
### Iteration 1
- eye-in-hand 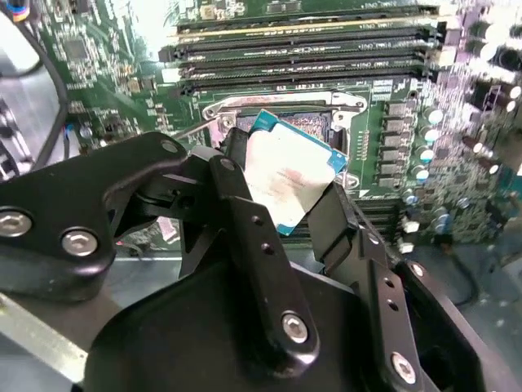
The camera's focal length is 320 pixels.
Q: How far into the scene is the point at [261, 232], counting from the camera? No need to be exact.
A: 86 mm
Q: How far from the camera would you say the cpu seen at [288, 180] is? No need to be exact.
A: 152 mm
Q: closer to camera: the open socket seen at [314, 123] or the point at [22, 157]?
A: The open socket seen at [314, 123]

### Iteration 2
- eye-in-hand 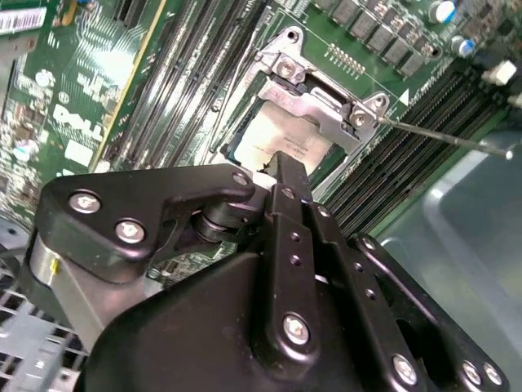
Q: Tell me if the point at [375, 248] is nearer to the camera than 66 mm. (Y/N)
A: N
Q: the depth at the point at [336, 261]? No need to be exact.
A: 98 mm
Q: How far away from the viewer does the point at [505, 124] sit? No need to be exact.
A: 173 mm
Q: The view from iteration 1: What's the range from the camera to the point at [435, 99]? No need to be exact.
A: 198 mm
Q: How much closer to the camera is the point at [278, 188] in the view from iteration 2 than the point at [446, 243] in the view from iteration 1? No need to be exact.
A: 131 mm
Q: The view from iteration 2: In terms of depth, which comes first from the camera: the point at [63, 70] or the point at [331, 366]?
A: The point at [331, 366]
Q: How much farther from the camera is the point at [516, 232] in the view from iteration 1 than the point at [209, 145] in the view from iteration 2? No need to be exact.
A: 38 mm
